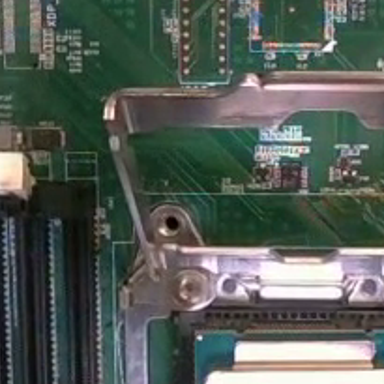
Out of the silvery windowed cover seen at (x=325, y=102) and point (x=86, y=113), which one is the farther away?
Point (x=86, y=113) lies farther out.
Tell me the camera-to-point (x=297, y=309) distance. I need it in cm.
About 15 cm.
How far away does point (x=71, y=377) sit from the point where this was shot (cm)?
It's roughly 16 cm from the lens.
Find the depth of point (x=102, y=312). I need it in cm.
Somewhere near 16 cm.
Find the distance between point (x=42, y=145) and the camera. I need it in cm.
That's 16 cm.
